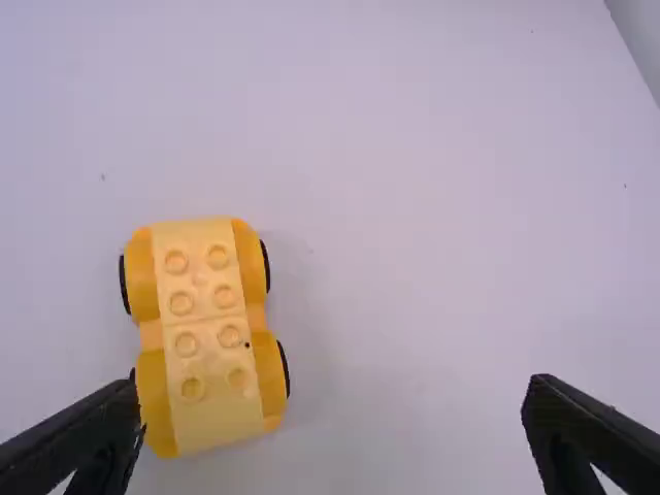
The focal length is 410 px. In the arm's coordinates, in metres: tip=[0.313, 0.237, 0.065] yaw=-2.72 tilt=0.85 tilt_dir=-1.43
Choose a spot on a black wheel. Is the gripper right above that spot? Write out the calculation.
Black wheel: at (122, 273)
Spot straight below the gripper: (279, 400)
Offset right in the image ≈ -0.065 m
Offset up in the image ≈ 0.049 m
Image right, in the arm's axes = (cos(yaw), sin(yaw)) = (cos(-2.72), sin(-2.72)) = (-0.912, -0.409)
Image up, in the arm's axes = (-sin(yaw), cos(yaw)) = (0.409, -0.912)
Move = offset right × image right + offset up × image up = -0.065 × (-0.912, -0.409) + 0.049 × (0.409, -0.912) = (0.079, -0.018) m
Goal = tip + move = (0.313, 0.237) + (0.079, -0.018) = (0.392, 0.219) m
Length of the move = √(0.079² + (-0.018)²) = 0.081 m
Lined up (within 0.02 m)? 0.081 ≥ 0.02, so no
